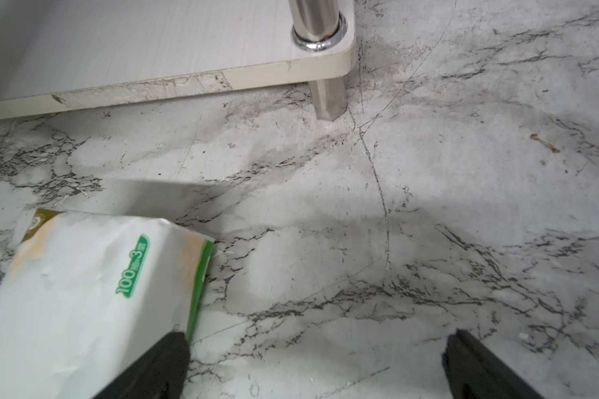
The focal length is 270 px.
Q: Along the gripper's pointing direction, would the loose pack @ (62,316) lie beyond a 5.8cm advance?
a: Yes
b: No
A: b
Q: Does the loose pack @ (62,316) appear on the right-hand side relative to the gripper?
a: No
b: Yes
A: a
